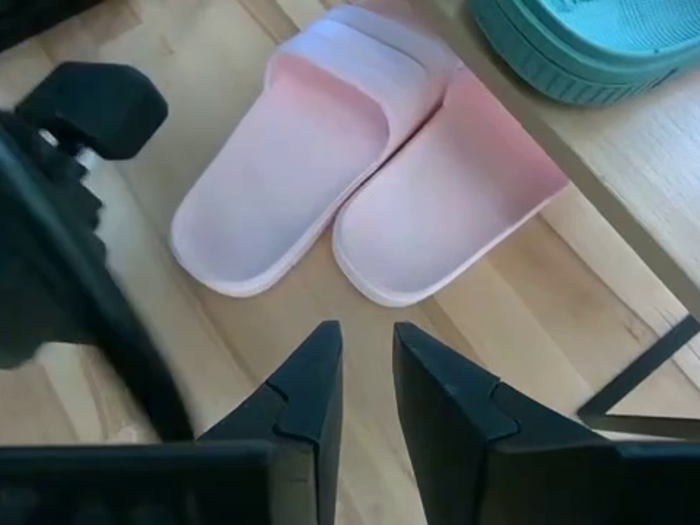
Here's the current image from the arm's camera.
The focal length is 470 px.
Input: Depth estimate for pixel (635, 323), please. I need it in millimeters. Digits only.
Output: 305
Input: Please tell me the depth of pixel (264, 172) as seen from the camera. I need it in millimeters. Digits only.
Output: 307
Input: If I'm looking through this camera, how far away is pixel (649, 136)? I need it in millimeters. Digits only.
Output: 175
